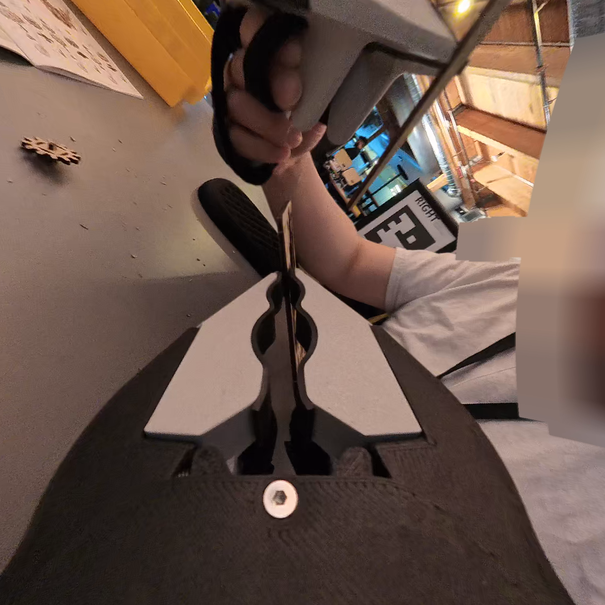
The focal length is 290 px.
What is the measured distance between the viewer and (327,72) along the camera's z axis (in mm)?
132

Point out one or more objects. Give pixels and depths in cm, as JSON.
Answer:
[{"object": "grey table", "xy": [57, 289], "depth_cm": 14.4}, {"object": "loose wooden gear", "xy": [50, 149], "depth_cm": 17.6}, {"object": "booklet", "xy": [19, 18], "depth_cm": 22.4}]

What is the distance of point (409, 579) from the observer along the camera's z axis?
4.3 cm

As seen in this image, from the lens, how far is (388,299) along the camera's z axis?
452 millimetres

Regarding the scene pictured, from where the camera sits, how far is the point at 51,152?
0.174 metres

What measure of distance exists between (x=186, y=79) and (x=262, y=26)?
13.35 inches

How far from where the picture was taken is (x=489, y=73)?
3.954 metres

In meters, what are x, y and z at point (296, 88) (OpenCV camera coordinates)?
(-0.004, -0.109, 0.144)

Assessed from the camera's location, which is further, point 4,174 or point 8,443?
point 4,174

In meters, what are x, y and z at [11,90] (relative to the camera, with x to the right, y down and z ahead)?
(-0.201, -0.147, 0.186)

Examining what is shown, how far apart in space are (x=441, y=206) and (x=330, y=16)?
2.659 feet

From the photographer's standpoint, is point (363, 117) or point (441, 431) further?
point (363, 117)

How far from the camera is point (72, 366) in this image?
0.431 ft

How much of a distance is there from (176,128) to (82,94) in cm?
15.0

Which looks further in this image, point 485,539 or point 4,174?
point 4,174

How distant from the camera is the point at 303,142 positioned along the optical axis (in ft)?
0.736

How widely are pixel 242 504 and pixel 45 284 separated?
0.513ft

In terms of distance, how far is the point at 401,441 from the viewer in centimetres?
6.5
